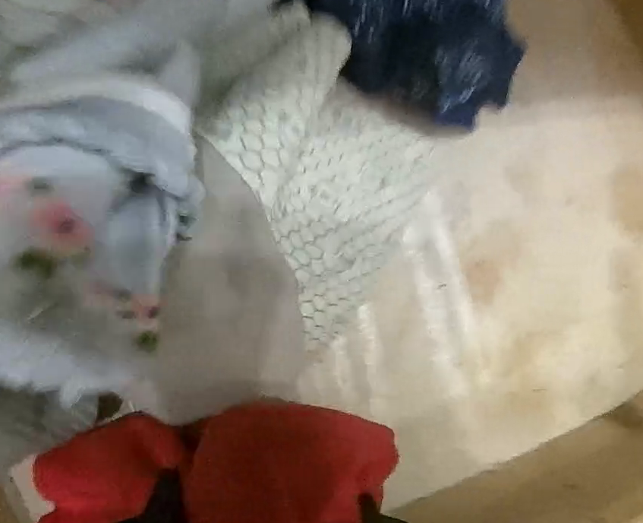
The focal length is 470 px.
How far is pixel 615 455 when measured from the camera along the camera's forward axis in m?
0.124

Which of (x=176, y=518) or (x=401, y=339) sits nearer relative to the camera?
(x=176, y=518)

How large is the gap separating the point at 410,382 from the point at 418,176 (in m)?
0.072

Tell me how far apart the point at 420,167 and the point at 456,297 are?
47mm

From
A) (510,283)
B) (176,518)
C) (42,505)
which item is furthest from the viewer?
(510,283)

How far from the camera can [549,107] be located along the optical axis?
179mm

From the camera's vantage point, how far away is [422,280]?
0.532 ft

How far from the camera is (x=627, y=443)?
0.128 meters

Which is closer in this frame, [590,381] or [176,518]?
[176,518]

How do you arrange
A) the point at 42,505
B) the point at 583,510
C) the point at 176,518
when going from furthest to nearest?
the point at 42,505 → the point at 583,510 → the point at 176,518

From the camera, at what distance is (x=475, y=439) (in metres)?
0.161

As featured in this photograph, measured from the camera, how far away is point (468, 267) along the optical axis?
0.166 m

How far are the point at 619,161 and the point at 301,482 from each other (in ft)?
0.653

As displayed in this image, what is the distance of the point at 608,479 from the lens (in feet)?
0.374

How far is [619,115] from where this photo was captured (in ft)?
0.618

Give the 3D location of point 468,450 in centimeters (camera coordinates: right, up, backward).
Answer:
(5.8, -6.8, -16.0)

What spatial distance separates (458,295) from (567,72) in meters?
0.123

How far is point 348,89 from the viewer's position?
15.0cm

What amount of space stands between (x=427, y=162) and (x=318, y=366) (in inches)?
3.22

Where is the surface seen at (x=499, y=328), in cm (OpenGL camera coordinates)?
(6.7, -2.2, -16.6)

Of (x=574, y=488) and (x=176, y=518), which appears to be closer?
(x=176, y=518)

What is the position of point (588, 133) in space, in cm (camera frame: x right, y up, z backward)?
(12.1, 6.4, -18.3)

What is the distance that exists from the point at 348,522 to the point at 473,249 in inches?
4.35
